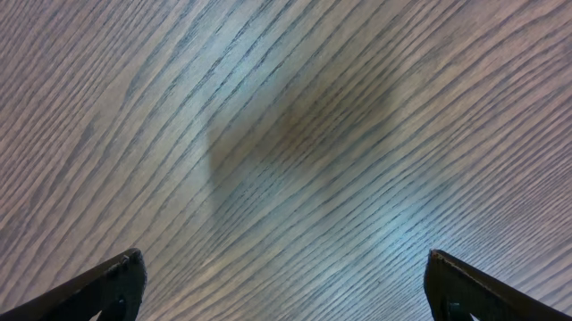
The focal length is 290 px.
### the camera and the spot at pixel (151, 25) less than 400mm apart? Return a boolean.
true

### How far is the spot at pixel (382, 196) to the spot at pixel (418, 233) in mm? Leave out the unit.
39

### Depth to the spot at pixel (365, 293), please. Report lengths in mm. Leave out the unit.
215

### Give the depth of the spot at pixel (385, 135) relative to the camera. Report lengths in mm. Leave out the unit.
186

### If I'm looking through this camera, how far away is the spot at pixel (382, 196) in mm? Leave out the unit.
196

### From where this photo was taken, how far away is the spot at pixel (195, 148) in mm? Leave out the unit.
190

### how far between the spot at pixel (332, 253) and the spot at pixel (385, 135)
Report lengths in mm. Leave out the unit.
91

